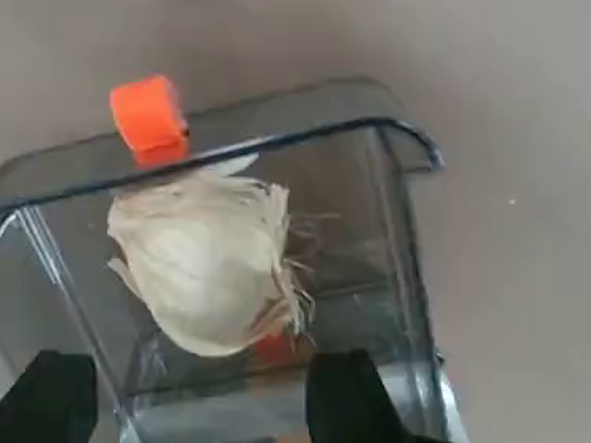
Distance between the point at (189, 238) and the point at (26, 93) please
Report lengths in centimeters.
10.0 centimeters.
How much farther off is the point at (26, 93) than the point at (189, 238) in centimeters?
4.3 centimeters.
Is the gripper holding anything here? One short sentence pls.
No, the black fingers are apart with nothing visibly gripped between them.
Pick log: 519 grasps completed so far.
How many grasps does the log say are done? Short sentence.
The log says 519 grasps are completed.
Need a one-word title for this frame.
Bulb
Using depth, how far is the spot at pixel (191, 265) from the point at (415, 204) in centimeters?
10.8 centimeters.
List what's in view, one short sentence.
A clear plastic bin, a pale papery-skinned bulb, a bright orange roll-like object, two black gripper fingers and a plain brownish-grey surface.
